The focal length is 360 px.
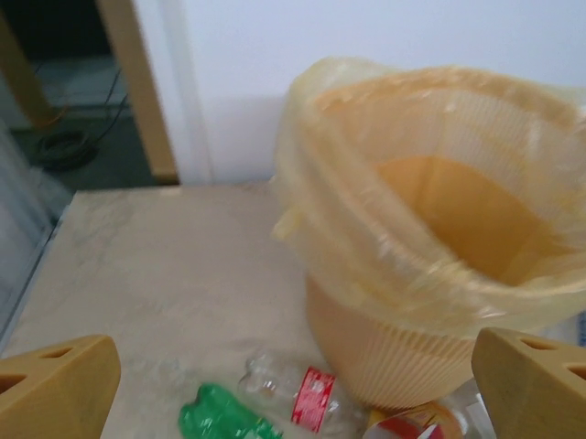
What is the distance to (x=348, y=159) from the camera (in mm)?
230

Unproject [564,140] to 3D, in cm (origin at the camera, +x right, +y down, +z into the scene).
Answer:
(24.7, -6.9, 31.7)

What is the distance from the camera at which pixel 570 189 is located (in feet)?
1.034

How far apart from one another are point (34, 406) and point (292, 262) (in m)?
0.502

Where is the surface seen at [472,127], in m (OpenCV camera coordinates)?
(0.206, -0.101, 0.398)

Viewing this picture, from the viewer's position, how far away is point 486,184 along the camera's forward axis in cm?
40.8

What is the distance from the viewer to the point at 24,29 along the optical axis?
7.752 feet

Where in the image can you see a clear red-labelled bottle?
[306,398]

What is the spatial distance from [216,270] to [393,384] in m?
0.310

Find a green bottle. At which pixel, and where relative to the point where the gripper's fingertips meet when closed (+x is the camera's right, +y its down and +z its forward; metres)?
(220, 419), offset (-0.073, 0.176, 0.275)

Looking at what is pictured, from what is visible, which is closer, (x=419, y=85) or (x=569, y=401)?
(x=569, y=401)

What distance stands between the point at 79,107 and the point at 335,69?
2.464 metres

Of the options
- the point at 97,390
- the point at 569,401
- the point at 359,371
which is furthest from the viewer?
the point at 359,371

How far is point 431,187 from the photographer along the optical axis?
1.505ft

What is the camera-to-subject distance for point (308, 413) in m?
0.366

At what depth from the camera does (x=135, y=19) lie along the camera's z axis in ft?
1.643

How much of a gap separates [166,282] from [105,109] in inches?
87.10

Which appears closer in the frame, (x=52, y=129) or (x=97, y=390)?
(x=97, y=390)

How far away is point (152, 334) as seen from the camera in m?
0.476
